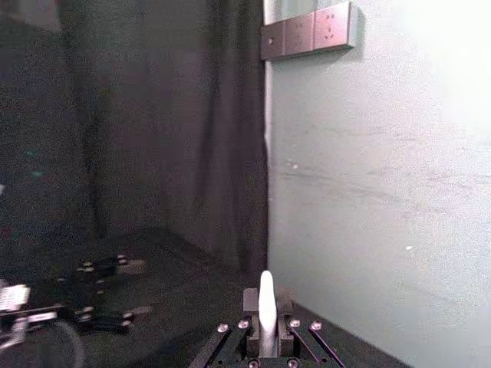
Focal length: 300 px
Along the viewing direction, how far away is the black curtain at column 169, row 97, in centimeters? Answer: I'd estimate 80.8 centimeters.
